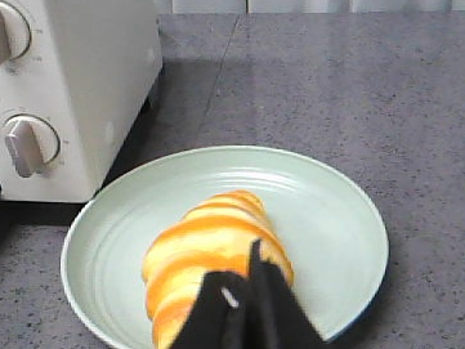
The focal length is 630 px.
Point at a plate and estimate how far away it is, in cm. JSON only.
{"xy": [329, 226], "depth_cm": 41.6}
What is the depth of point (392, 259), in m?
0.399
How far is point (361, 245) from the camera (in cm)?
39.2
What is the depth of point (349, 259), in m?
0.389
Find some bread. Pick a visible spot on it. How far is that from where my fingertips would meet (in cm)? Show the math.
Where the fingertips would meet: at (248, 317), depth ≈ 11.7 cm
Bread: at (211, 238), depth ≈ 33.1 cm
Ahead = object depth - fingertip depth = 33.1 - 11.7 = 21.4 cm
Right of the fingertips ≈ -1.3 cm
Down from the fingertips ≈ 1.8 cm
Straight-line distance = √(ahead² + right² + down²) = √(21.4² + (-1.3)² + 1.8²) = 21.5 cm
